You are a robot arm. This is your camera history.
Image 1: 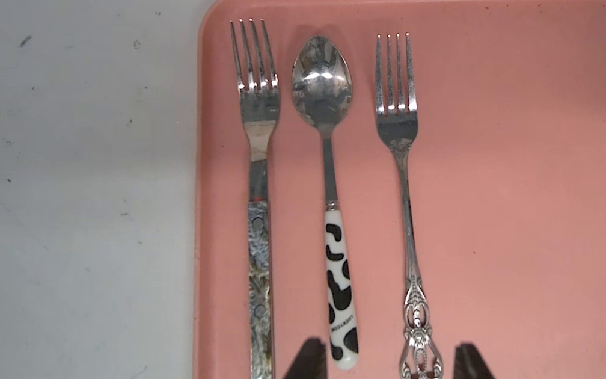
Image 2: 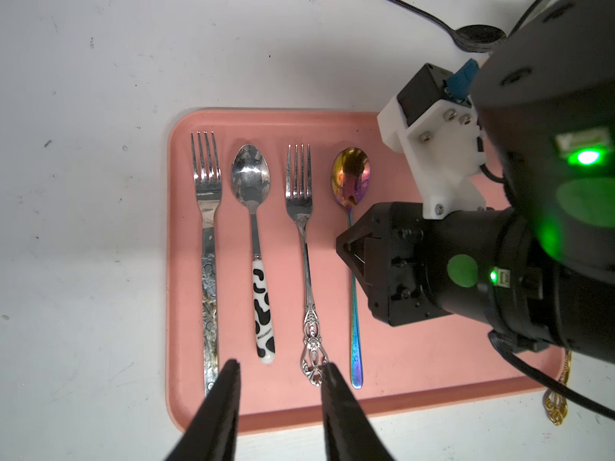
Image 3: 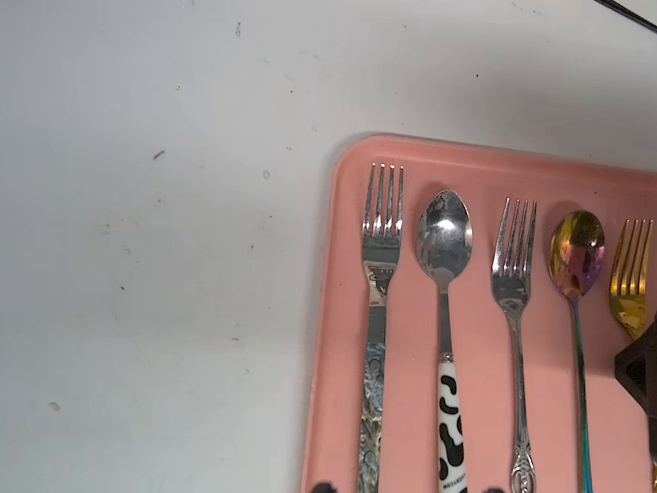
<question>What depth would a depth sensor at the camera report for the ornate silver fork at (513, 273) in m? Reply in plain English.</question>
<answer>The ornate silver fork at (513, 273) lies at roughly 0.270 metres from the camera.</answer>
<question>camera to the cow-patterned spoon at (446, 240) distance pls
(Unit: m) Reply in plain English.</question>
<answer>The estimated depth of the cow-patterned spoon at (446, 240) from the camera is 0.263 metres.</answer>
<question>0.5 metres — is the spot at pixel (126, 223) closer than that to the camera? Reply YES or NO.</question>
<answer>YES</answer>
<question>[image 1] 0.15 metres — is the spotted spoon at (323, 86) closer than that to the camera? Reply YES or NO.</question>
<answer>NO</answer>
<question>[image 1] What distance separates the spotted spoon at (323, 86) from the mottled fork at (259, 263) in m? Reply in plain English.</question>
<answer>The spotted spoon at (323, 86) and the mottled fork at (259, 263) sit about 0.104 metres from each other.</answer>
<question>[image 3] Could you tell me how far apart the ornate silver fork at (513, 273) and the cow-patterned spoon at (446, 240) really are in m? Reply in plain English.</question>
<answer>The 3D distance between the ornate silver fork at (513, 273) and the cow-patterned spoon at (446, 240) comes to 0.053 metres.</answer>
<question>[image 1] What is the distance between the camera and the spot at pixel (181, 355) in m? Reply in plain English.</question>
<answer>The camera sees the spot at pixel (181, 355) at a depth of 0.269 metres.</answer>
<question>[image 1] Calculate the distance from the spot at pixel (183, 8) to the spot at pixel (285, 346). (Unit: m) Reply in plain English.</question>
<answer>The distance of the spot at pixel (183, 8) from the spot at pixel (285, 346) is about 0.210 metres.</answer>
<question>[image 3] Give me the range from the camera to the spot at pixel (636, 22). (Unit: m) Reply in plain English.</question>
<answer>Looking through the camera, the spot at pixel (636, 22) is about 0.340 metres away.</answer>
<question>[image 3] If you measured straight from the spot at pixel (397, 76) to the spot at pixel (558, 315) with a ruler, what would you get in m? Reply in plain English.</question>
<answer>distance from the spot at pixel (397, 76) to the spot at pixel (558, 315) is roughly 0.198 metres</answer>
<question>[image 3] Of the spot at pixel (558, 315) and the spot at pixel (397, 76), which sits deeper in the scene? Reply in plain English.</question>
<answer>Of the pair the spot at pixel (558, 315) and the spot at pixel (397, 76), the one farther out is the spot at pixel (397, 76).</answer>
